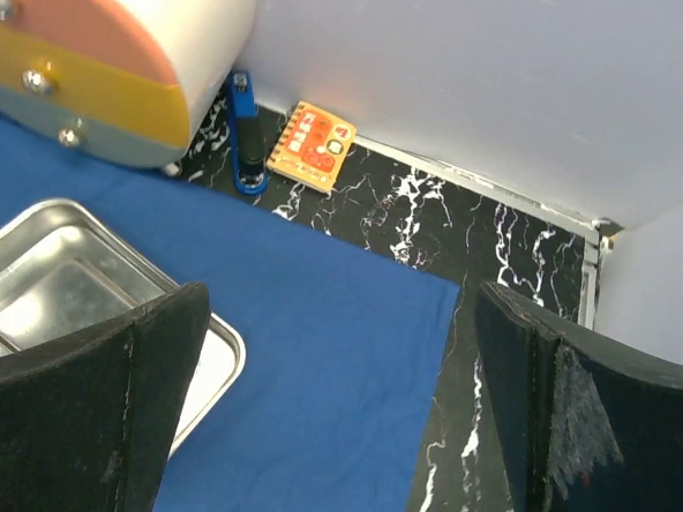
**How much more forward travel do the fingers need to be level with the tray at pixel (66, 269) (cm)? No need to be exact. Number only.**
17

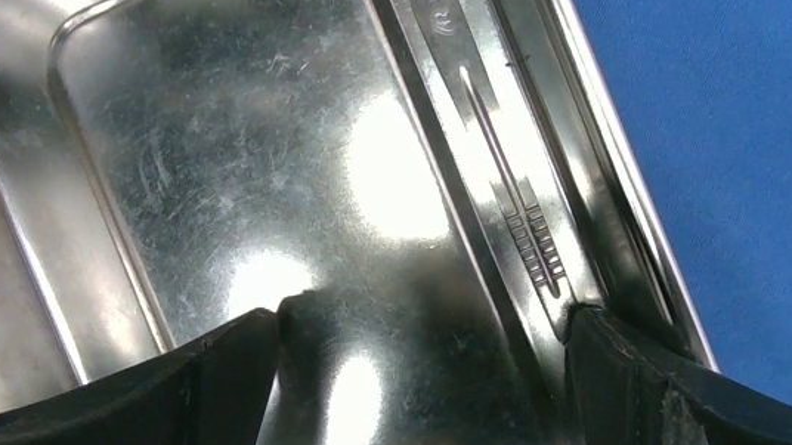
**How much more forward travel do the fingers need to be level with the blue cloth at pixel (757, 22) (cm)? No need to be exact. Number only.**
5

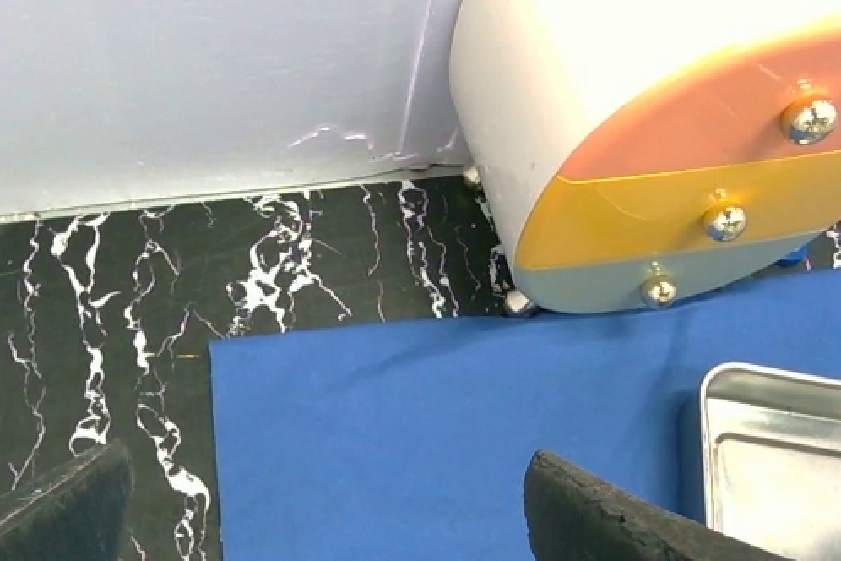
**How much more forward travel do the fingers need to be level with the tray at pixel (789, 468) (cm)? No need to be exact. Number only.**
17

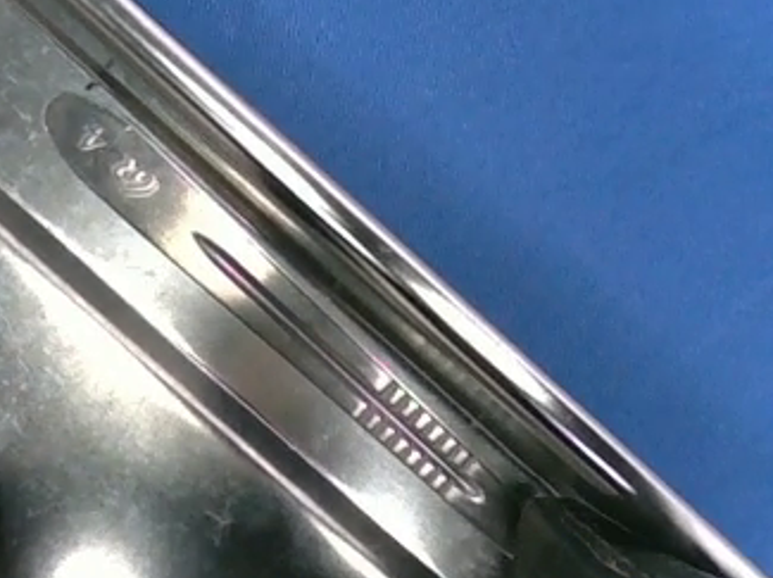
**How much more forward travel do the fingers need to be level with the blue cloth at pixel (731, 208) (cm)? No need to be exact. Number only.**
4

